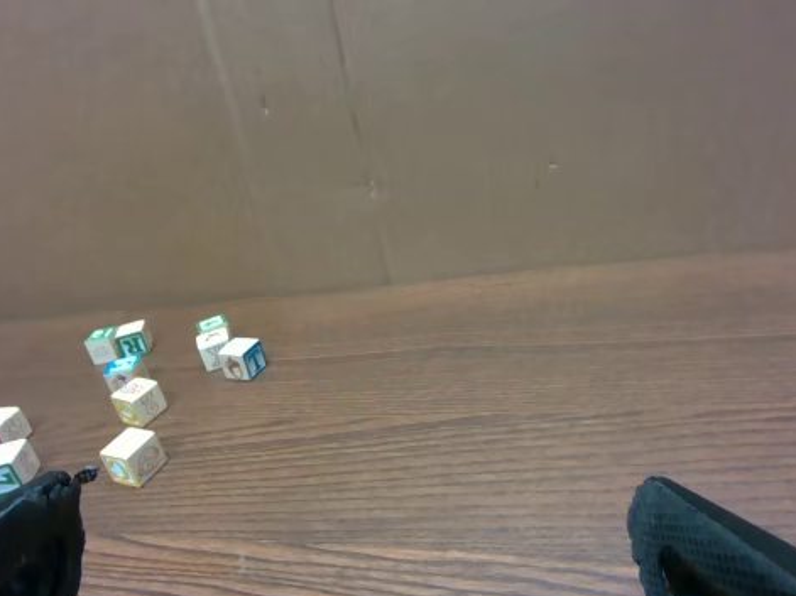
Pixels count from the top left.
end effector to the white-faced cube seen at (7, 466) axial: 0.256 m.
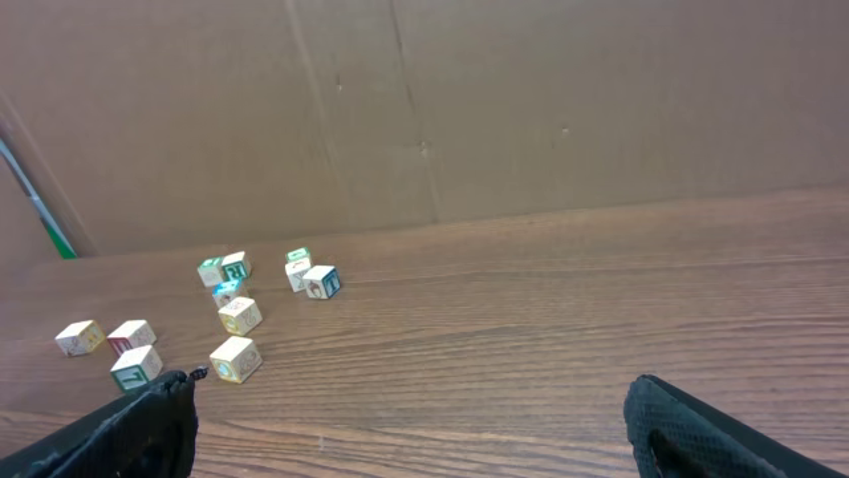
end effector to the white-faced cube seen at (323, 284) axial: 0.366 m.
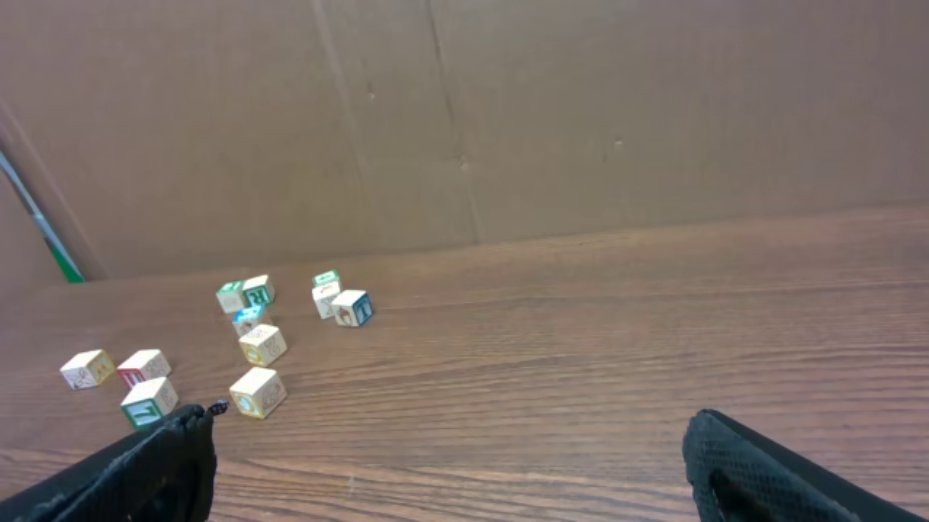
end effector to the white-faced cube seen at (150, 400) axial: 0.256 m.
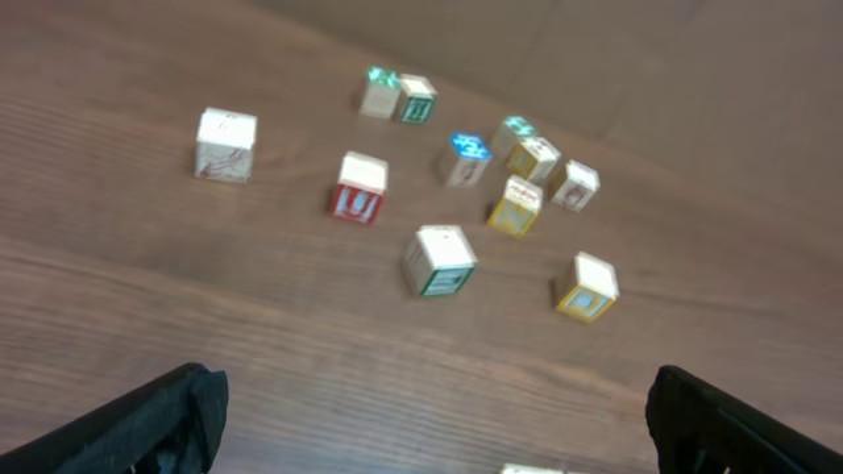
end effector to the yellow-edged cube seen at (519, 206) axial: 0.235 m.
